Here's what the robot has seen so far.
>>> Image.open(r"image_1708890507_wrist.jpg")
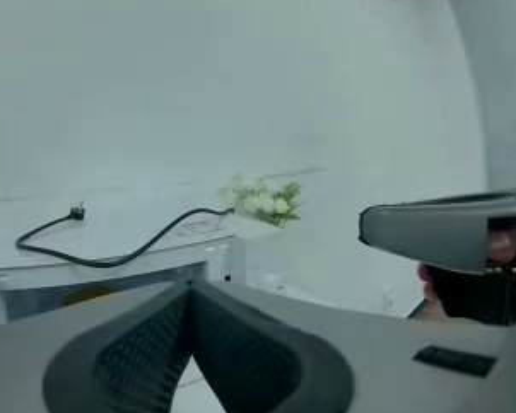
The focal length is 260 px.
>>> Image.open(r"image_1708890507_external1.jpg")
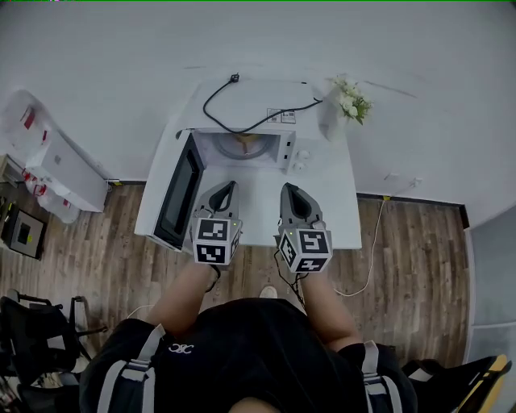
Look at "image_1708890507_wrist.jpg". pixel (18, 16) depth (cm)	35
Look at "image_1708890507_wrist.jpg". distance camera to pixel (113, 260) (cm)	30
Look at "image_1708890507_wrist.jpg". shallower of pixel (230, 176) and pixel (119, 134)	pixel (119, 134)
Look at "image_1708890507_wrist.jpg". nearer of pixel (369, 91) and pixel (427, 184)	pixel (369, 91)
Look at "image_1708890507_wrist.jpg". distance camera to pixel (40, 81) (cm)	43
